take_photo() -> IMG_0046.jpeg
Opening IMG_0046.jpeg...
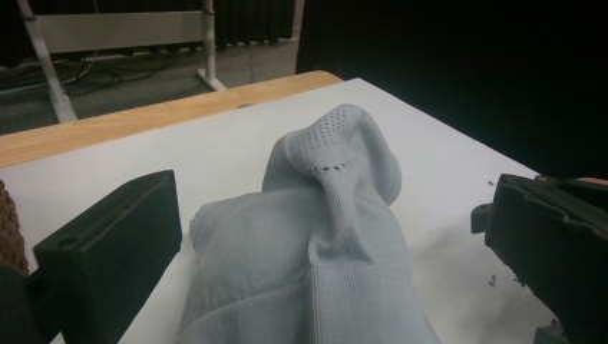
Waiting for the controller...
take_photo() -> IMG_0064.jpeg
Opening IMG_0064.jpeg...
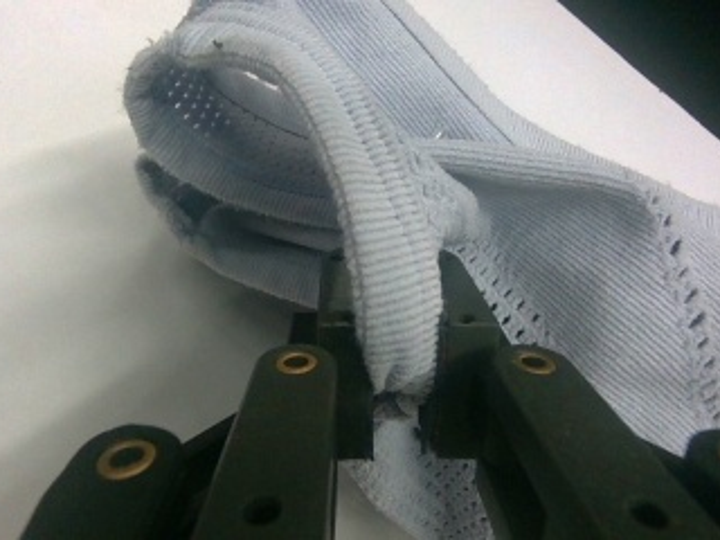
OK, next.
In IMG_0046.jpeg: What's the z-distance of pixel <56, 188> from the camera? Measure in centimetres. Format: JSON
{"answer_cm": 30.0}
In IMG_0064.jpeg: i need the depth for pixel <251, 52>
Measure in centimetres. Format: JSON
{"answer_cm": 8.4}
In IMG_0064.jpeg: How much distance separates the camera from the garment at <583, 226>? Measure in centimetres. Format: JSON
{"answer_cm": 12.3}
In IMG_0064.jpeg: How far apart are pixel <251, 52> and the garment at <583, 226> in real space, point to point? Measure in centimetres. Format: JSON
{"answer_cm": 8.8}
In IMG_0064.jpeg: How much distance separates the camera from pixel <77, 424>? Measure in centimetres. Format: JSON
{"answer_cm": 11.8}
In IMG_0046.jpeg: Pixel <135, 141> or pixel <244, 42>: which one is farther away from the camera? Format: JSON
{"answer": "pixel <244, 42>"}
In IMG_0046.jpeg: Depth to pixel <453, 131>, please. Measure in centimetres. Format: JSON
{"answer_cm": 51.7}
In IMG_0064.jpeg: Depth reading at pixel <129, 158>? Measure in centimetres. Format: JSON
{"answer_cm": 16.1}
